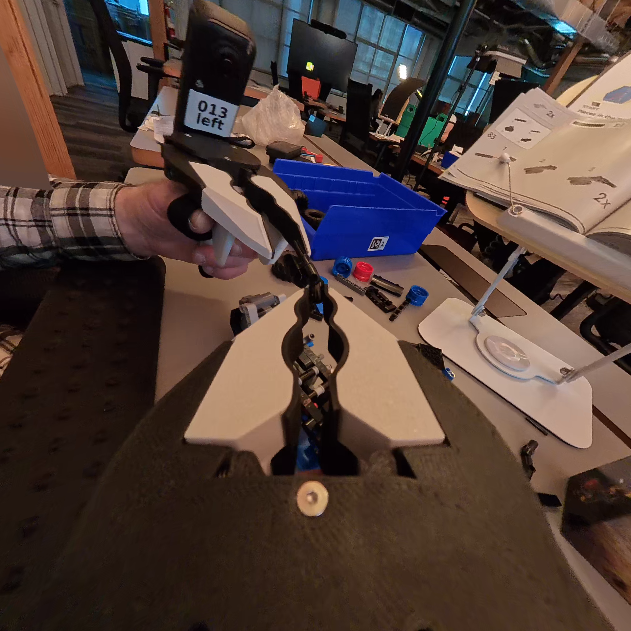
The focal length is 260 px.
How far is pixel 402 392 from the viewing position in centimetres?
7.5

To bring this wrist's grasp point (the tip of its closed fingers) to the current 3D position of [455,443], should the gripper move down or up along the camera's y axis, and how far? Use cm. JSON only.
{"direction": "down", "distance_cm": 4.5}

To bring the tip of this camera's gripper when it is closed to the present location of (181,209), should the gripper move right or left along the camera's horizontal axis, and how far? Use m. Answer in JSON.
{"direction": "left", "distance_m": 0.096}

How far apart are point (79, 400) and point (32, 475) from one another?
0.161ft

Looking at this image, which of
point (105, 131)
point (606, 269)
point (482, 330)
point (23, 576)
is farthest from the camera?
point (105, 131)

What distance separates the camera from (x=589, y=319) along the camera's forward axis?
109.9cm

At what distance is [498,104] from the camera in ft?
5.327

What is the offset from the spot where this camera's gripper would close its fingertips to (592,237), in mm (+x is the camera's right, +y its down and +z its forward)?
(261, -58, 97)

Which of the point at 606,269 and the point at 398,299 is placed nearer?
the point at 606,269

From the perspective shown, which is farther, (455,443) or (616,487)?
(616,487)

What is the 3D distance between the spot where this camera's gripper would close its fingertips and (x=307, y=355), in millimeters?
97

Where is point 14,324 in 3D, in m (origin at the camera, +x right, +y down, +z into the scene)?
(-0.384, 0.011, 0.338)

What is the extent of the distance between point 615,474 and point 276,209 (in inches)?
13.86

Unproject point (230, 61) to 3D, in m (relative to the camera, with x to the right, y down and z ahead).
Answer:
(-0.062, -0.187, 0.195)

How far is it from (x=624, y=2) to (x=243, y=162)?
28.499 feet

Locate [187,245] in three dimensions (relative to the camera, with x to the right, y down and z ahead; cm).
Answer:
(-12.4, -6.8, 25.7)

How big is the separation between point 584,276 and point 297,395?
341 mm

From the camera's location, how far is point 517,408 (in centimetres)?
31.9

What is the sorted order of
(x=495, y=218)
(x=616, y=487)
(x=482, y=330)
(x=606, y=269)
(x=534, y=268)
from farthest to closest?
(x=534, y=268)
(x=482, y=330)
(x=495, y=218)
(x=606, y=269)
(x=616, y=487)

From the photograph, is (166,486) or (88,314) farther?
(88,314)

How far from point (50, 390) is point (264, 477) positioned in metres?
0.232

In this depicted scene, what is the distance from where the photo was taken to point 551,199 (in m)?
0.273

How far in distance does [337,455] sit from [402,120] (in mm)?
3531

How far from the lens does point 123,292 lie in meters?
0.280

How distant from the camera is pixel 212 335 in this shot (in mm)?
291

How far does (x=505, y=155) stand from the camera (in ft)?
1.056

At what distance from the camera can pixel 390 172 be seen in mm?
2669
